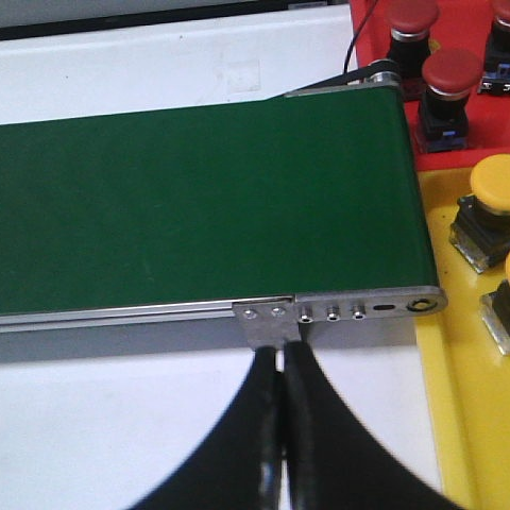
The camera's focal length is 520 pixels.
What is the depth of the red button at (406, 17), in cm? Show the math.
Physical size ≈ 3.4 cm
Edge pixels: (387, 17), (437, 17)
Size in the image = 437 - 387 = 50 px
Depth = focal length * physical size / size in the image = 520 * 3.4 / 50 = 35.4 cm
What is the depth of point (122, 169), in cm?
34.0
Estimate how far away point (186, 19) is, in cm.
53.1
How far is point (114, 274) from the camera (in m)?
0.30
